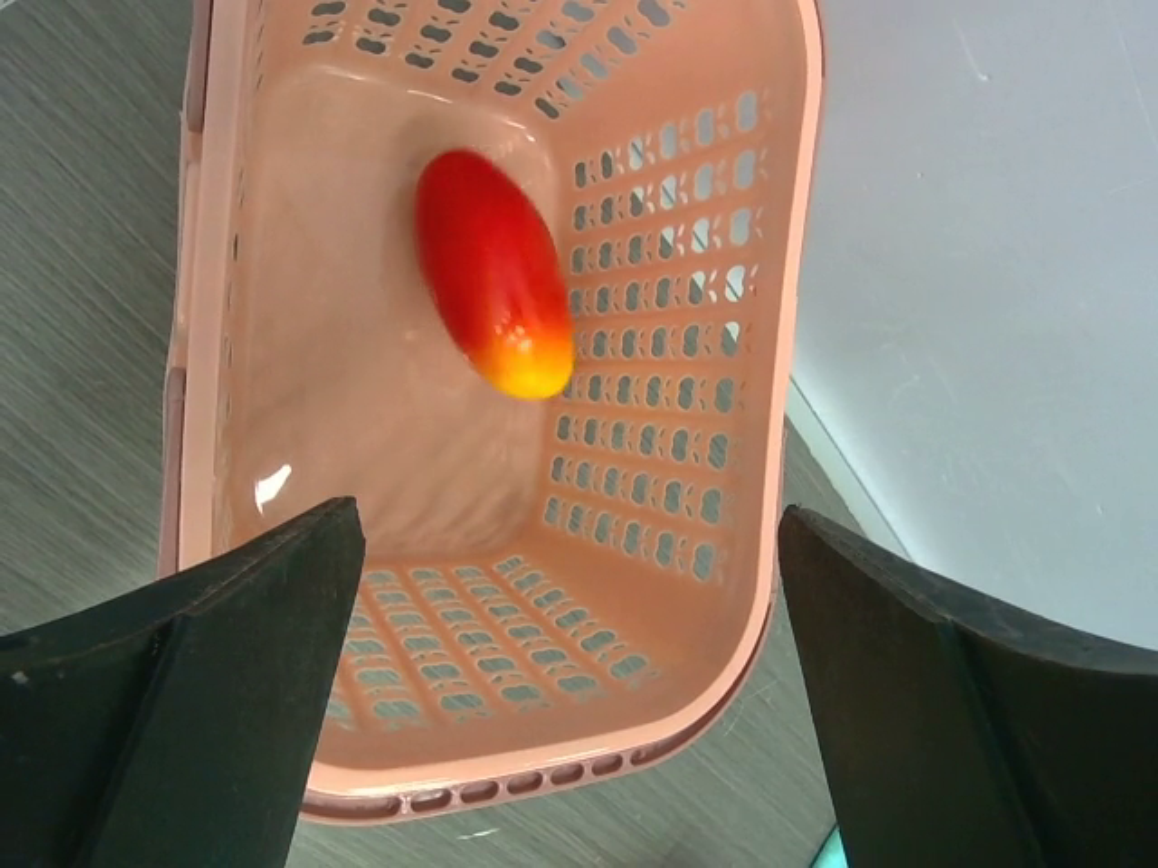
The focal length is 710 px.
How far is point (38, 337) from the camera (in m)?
0.287
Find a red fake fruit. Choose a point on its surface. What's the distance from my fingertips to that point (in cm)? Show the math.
Where the fingertips would meet: pixel (568, 518), depth ~ 14.9 cm
Red fake fruit: pixel (489, 257), depth ~ 31.5 cm
Forward = object depth - fingertip depth = 31.5 - 14.9 = 16.6 cm
Right of the fingertips ~ -3.8 cm
Down from the fingertips ~ -9.7 cm
Straight-line distance = sqrt(forward**2 + right**2 + down**2) = sqrt(16.6**2 + (-3.8)**2 + (-9.7)**2) = 19.6 cm
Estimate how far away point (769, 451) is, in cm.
25.8
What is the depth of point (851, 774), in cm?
11.0
